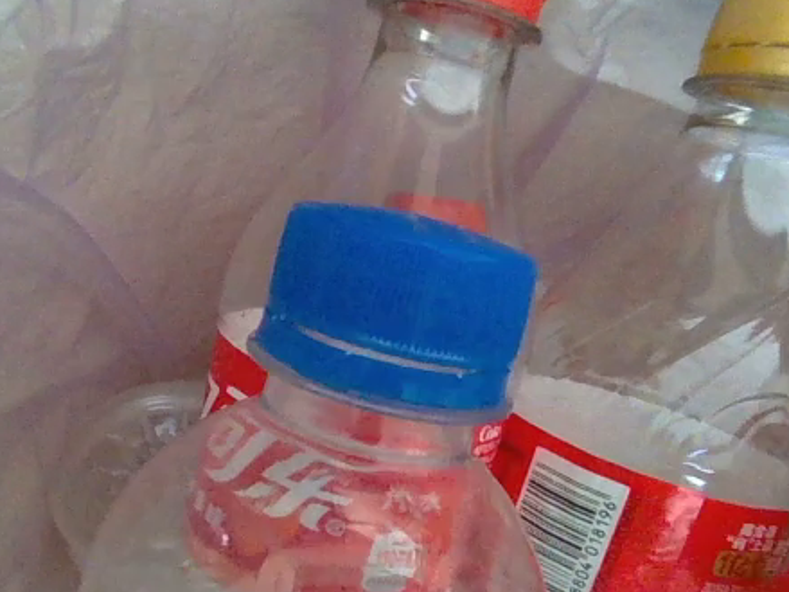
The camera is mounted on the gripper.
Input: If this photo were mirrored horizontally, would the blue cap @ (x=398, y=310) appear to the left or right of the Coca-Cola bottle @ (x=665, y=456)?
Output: Right
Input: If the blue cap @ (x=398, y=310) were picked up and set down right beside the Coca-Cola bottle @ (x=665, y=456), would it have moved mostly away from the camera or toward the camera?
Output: Away from the camera
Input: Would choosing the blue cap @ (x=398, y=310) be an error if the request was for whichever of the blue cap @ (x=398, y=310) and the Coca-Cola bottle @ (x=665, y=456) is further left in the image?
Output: No
